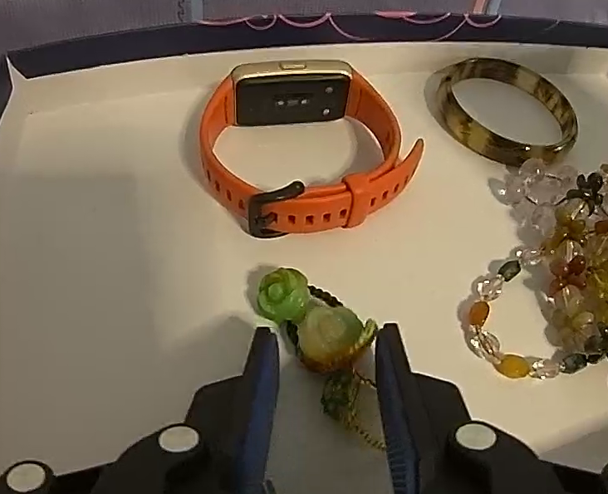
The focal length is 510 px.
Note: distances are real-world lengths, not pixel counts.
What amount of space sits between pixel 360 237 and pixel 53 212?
0.100m

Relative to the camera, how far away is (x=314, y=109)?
0.178m

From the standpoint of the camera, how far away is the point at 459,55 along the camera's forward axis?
0.202m

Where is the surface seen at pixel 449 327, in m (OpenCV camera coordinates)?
(0.042, 0.023, 0.142)

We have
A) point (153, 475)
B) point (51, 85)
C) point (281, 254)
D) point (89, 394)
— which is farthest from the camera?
point (51, 85)

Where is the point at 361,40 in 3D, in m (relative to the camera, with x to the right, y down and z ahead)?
(0.023, -0.082, 0.191)

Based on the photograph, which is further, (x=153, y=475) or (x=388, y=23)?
(x=388, y=23)

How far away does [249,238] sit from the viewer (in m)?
0.154

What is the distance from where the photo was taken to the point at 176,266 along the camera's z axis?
147mm

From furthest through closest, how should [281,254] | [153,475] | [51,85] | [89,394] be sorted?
[51,85]
[281,254]
[89,394]
[153,475]

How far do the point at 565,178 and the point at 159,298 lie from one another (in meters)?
0.147

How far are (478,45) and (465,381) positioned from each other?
5.74 inches

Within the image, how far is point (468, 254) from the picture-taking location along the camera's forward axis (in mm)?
156

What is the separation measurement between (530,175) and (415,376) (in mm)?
108

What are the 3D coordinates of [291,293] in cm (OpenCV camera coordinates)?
(-0.3, 1.2, 13.6)

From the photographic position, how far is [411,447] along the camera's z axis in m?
0.079

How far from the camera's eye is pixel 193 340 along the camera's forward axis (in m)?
0.134

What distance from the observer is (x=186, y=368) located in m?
0.130

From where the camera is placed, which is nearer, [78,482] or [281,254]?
[78,482]

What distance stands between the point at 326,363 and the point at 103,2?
194 millimetres

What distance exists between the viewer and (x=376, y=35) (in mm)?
190

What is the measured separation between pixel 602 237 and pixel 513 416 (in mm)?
64

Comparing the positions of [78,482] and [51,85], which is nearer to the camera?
[78,482]
